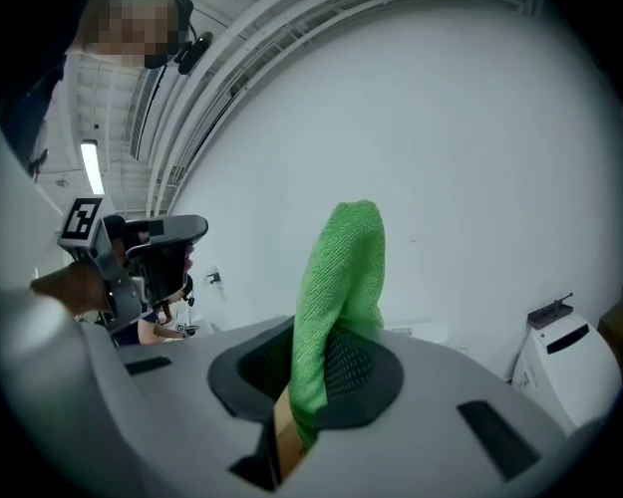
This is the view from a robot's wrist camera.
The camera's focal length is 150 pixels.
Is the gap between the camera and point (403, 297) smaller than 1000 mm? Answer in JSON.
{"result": true}

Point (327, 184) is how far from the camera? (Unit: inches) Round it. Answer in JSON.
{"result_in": 29}

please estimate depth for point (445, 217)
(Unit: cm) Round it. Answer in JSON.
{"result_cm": 48}

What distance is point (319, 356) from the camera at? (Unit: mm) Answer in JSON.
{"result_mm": 84}

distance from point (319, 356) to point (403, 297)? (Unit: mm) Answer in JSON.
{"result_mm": 676}

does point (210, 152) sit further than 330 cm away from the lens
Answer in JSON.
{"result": false}

